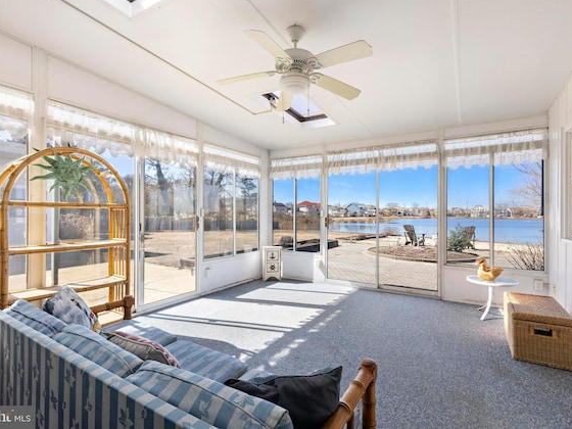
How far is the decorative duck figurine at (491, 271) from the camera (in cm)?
356.0
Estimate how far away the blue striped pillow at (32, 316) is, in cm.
151.7
